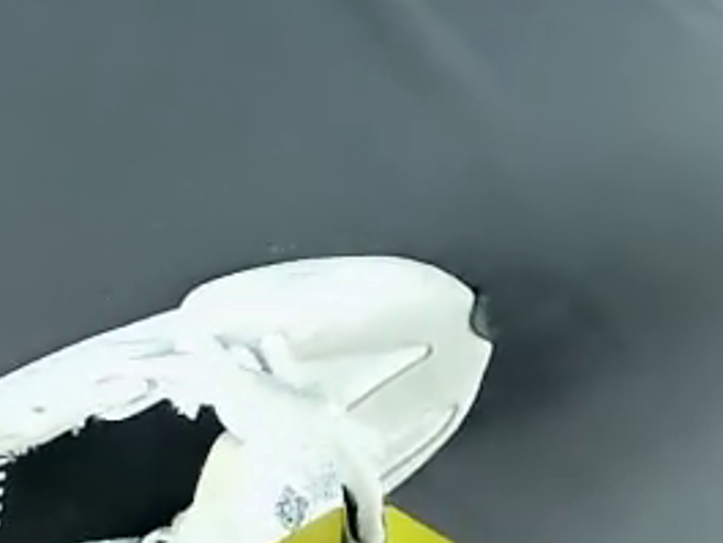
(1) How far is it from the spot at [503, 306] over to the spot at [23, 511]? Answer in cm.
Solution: 23.4 cm
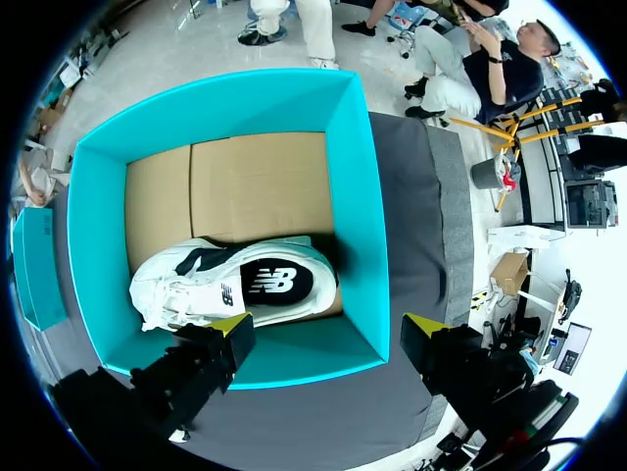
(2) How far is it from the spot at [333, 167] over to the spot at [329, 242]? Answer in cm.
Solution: 10.7 cm
